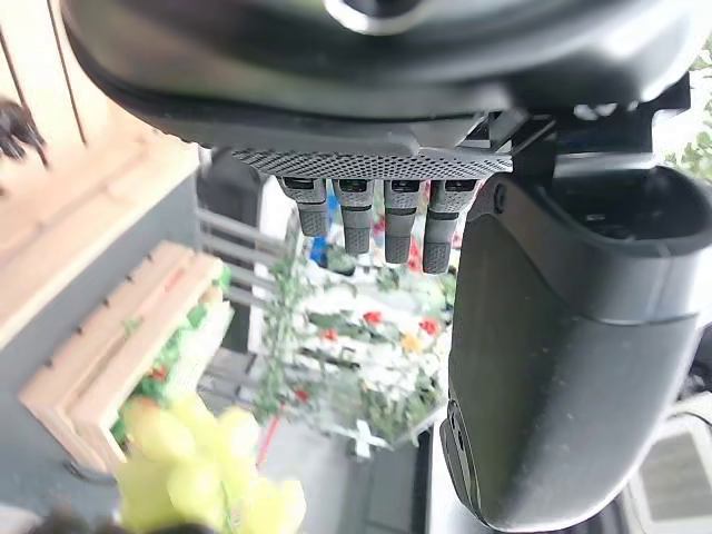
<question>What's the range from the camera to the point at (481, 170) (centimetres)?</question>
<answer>8.8 cm</answer>
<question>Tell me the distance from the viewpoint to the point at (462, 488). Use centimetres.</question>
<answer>10.1 cm</answer>
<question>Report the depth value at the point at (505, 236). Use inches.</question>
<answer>2.6 in</answer>
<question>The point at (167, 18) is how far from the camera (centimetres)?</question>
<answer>4.3 cm</answer>
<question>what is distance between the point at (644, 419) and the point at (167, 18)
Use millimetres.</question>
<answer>98 mm</answer>
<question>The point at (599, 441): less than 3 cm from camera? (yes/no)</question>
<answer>No</answer>
